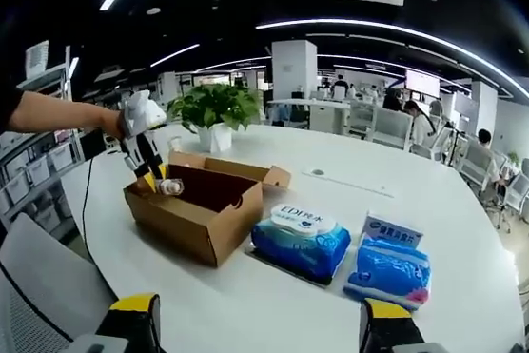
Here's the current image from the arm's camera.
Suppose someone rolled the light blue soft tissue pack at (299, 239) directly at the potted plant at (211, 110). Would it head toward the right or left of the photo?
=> left
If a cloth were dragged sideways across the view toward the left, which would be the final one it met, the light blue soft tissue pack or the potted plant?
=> the potted plant
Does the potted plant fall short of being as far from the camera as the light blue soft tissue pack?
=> no
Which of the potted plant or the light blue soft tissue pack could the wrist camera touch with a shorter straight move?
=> the light blue soft tissue pack
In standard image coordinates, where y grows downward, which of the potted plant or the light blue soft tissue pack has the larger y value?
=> the light blue soft tissue pack
